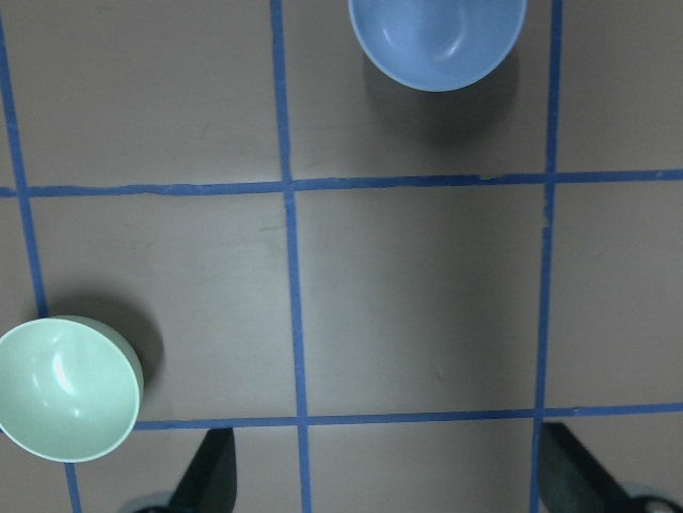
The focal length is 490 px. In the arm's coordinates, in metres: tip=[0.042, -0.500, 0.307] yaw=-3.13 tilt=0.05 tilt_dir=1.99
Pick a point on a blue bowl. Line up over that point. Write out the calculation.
Blue bowl: pixel (434, 45)
Spot straight below the gripper: (352, 265)
Offset right in the image ≈ 0.073 m
Offset up in the image ≈ 0.192 m
Image right, in the arm's axes = (cos(yaw), sin(yaw)) = (cos(-3.13), sin(-3.13)) = (-1.000, -0.012)
Image up, in the arm's axes = (-sin(yaw), cos(yaw)) = (0.012, -1.000)
Move = offset right × image right + offset up × image up = 0.073 × (-1.000, -0.012) + 0.192 × (0.012, -1.000) = (-0.071, -0.193) m
New position = tip + move = (0.042, -0.500) + (-0.071, -0.193) = (-0.029, -0.693) m
Distance to move = √((-0.071)² + (-0.193)²) = 0.206 m
Lined up to begin with (within 0.02 m)? 0.206 ≥ 0.02, so no
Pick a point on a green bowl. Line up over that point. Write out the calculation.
Green bowl: pixel (72, 385)
Spot straight below the gripper: (352, 265)
Offset right in the image ≈ -0.272 m
Offset up in the image ≈ -0.109 m
Image right, in the arm's axes = (cos(yaw), sin(yaw)) = (cos(-3.13), sin(-3.13)) = (-1.000, -0.012)
Image up, in the arm's axes = (-sin(yaw), cos(yaw)) = (0.012, -1.000)
Move = offset right × image right + offset up × image up = -0.272 × (-1.000, -0.012) + (-0.109) × (0.012, -1.000) = (0.271, 0.112) m
New position = tip + move = (0.042, -0.500) + (0.271, 0.112) = (0.313, -0.388) m
Distance to move = √(0.271² + 0.112²) = 0.293 m
Lined up to begin with (within 0.02 m)? 0.293 ≥ 0.02, so no
